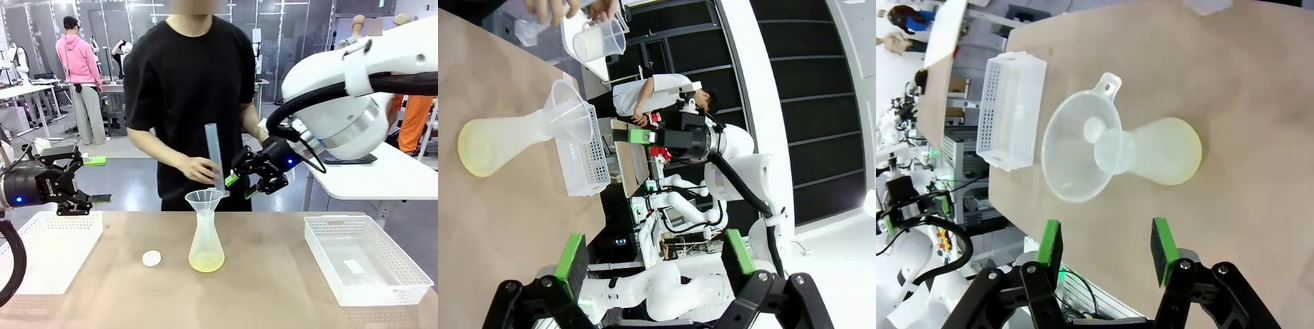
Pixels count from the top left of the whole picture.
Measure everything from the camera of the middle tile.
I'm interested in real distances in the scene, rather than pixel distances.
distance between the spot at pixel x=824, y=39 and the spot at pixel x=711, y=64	2.56 m
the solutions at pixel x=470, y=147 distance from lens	0.34 m
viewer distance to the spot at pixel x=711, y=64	4.52 m
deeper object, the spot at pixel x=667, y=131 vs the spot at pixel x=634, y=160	the spot at pixel x=634, y=160
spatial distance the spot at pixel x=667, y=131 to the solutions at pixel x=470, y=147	0.34 m
